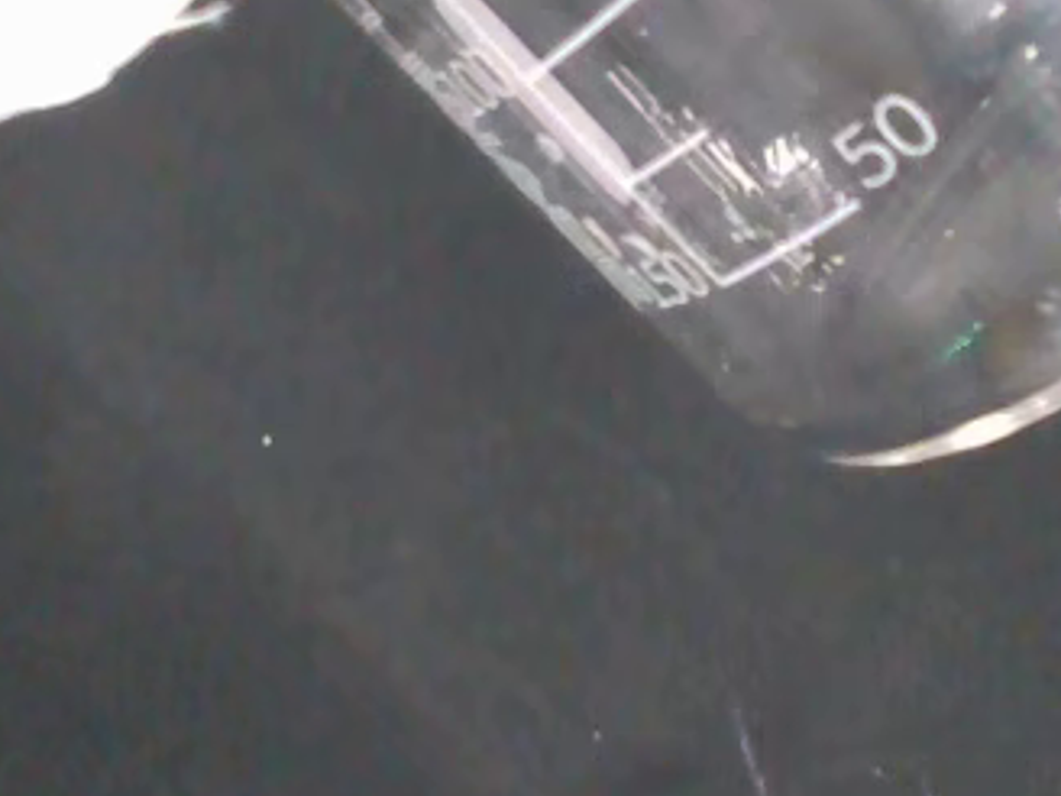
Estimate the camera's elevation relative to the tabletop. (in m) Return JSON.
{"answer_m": 0.246}
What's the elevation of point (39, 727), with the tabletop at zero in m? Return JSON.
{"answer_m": 0.000}
